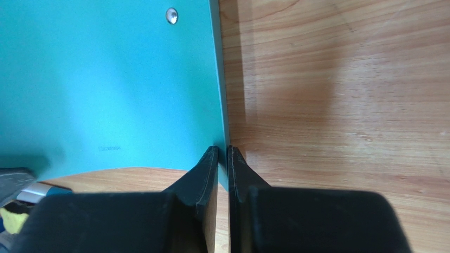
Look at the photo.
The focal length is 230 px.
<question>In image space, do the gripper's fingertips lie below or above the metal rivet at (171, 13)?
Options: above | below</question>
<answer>below</answer>
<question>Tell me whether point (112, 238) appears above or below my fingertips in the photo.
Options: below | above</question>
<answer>below</answer>
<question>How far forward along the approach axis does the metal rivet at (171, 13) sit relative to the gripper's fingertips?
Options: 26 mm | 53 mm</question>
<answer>53 mm</answer>
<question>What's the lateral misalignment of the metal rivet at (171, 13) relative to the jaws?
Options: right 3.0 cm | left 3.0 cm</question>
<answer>left 3.0 cm</answer>
